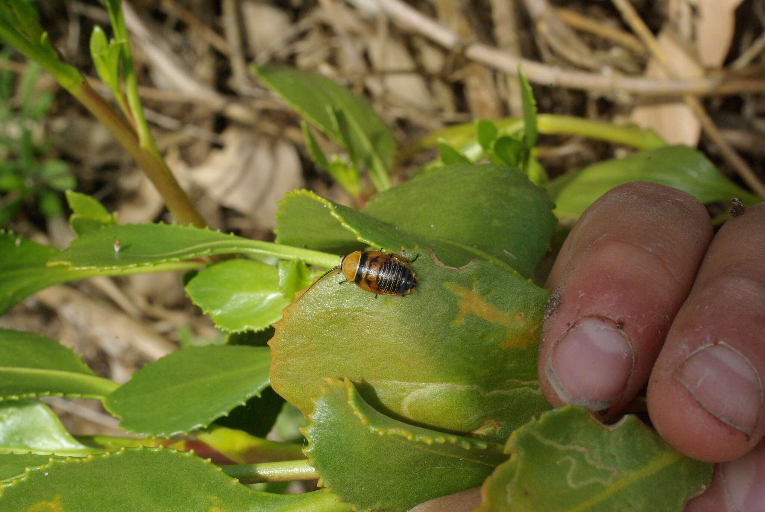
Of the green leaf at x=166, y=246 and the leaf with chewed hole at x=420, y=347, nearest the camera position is the leaf with chewed hole.
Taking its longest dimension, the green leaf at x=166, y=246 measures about 1.8 in.
